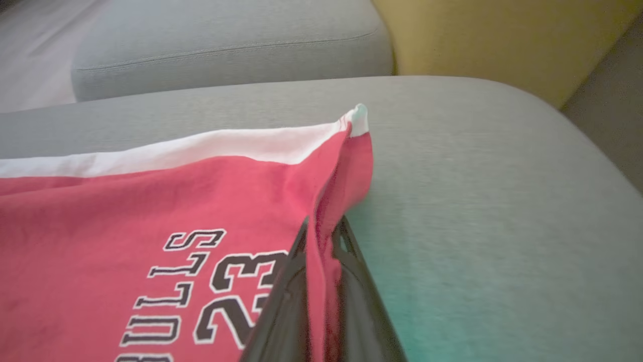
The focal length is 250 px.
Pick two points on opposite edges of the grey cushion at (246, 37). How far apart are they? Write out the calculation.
Real size ≈ 52.6 cm
Opposite edges: (77, 52), (384, 26)
Size in the image = √((384 − 77)² + (52 − 26)²) = 308 px
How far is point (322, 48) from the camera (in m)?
0.40
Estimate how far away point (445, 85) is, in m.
0.27
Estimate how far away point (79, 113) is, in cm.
24.6
